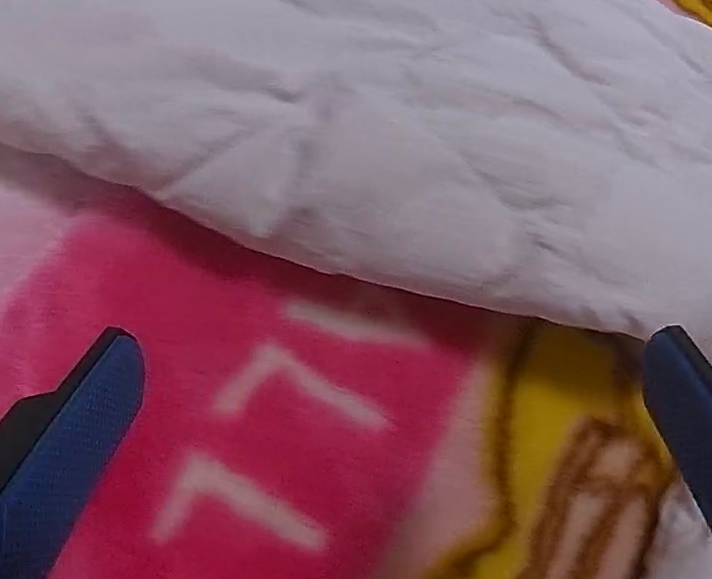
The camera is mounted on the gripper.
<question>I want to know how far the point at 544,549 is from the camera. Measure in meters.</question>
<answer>Around 0.179 meters.</answer>
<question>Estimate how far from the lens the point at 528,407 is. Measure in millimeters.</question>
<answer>Roughly 192 millimeters.</answer>
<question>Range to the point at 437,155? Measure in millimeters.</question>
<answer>Roughly 167 millimeters.</answer>
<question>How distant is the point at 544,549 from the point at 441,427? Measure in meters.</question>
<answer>It's about 0.056 meters.</answer>
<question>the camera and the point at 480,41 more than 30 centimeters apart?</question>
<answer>No.</answer>
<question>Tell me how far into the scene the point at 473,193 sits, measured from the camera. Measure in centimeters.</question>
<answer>Around 16.7 centimeters.</answer>
